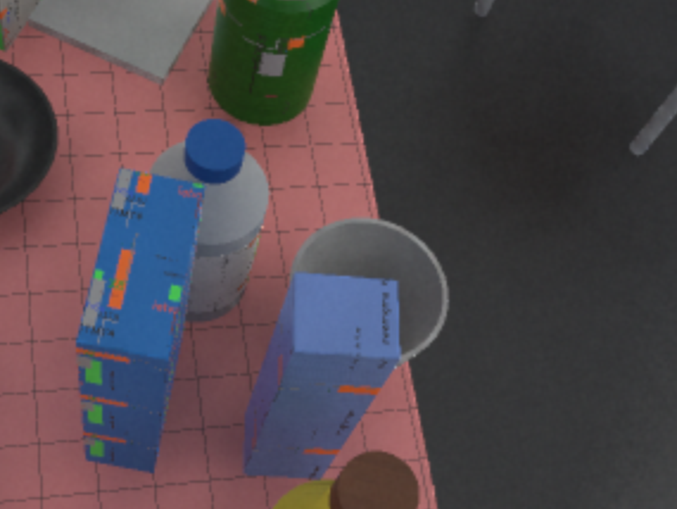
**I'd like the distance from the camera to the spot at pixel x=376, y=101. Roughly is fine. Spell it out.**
one thousand eight hundred seventy-five millimetres

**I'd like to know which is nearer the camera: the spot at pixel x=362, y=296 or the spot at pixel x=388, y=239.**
the spot at pixel x=362, y=296

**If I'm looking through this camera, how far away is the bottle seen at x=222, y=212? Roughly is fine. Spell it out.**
five hundred forty-nine millimetres

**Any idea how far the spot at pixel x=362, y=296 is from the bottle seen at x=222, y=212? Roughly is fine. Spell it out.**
one hundred twenty-one millimetres

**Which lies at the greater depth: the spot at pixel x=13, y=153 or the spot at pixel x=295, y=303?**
the spot at pixel x=13, y=153

